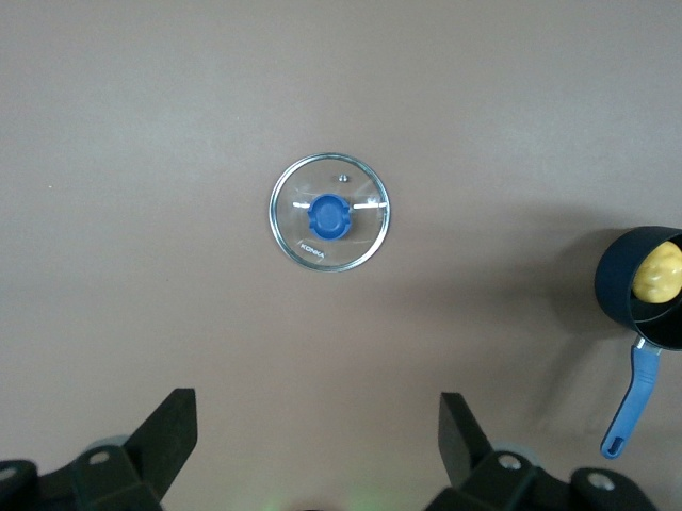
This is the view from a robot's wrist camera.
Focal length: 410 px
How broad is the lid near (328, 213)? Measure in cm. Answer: 17.3 cm.
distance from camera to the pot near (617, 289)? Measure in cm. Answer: 57.5 cm.
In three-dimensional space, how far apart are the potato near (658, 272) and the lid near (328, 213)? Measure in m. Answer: 0.459 m.
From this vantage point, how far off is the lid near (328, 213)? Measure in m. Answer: 0.549 m.
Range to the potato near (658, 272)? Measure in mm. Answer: 563 mm.
